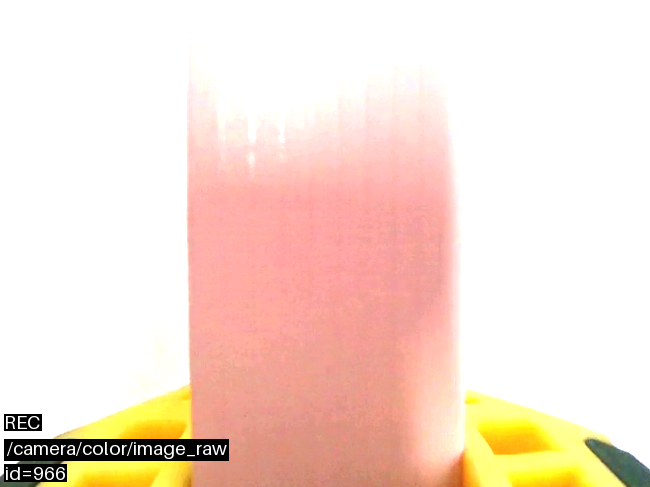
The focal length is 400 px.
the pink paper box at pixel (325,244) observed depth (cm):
6
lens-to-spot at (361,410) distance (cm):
6
